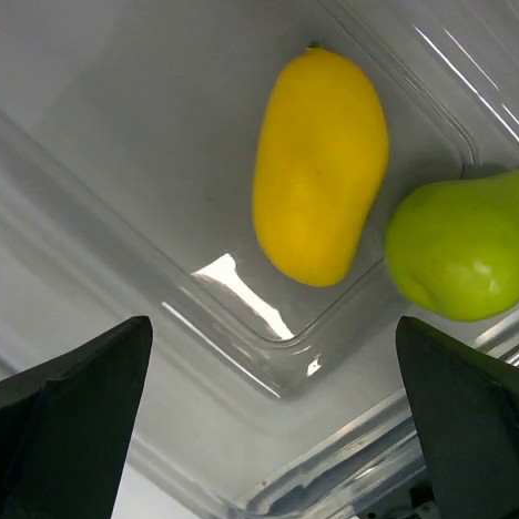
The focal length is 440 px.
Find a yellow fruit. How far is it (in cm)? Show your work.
Position in the image: (323, 144)
Endpoints: (282, 271), (351, 62)
Span in pixels = √((351 - 282)² + (271 - 62)²) = 220 px
Real span ≈ 10.9 cm
Depth = focal length · real span / span in pixels = 440 · 10.9 / 220 = 21.8 cm
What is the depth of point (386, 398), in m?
0.307
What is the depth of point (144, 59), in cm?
24.9
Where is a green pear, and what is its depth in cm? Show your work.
Position in the image: (464, 238)
Endpoints: (461, 181), (494, 314)
Span in pixels = √((494 - 461)² + (314 - 181)²) = 137 px
Real span ≈ 6.6 cm
Depth = focal length · real span / span in pixels = 440 · 6.6 / 137 = 21.2 cm
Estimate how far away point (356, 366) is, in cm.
30.0
